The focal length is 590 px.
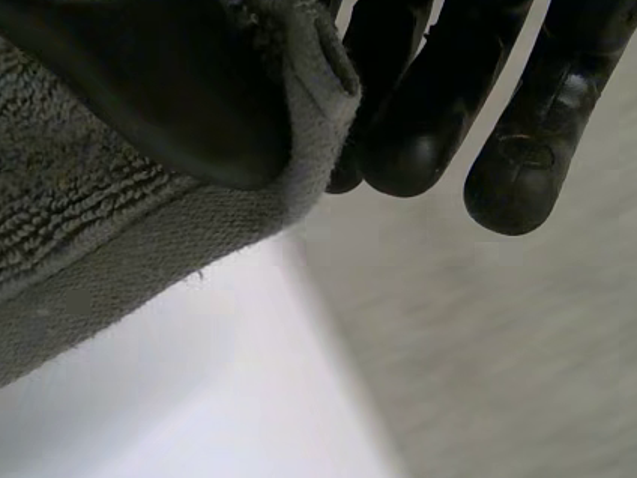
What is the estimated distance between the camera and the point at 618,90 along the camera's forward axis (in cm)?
50.2

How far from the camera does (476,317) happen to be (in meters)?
0.578

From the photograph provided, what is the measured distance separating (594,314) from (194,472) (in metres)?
0.373

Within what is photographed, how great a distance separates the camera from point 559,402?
561 mm

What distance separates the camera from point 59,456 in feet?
1.098

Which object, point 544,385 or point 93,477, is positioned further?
point 544,385

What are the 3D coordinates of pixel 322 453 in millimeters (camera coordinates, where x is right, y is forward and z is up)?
(4, 564, -204)

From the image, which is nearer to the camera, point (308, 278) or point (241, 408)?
point (241, 408)

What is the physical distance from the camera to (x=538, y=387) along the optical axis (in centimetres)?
56.6

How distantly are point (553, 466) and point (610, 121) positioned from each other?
0.332 metres

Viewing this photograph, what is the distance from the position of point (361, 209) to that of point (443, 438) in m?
0.251

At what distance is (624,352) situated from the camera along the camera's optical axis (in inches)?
21.00

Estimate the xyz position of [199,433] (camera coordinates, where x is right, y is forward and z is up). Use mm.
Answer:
(-87, 435, -143)

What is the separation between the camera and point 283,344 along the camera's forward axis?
59.0 cm

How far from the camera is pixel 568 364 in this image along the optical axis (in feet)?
1.813

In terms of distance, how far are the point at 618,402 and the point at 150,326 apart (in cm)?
42.3

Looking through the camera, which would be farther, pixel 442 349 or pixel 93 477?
pixel 442 349
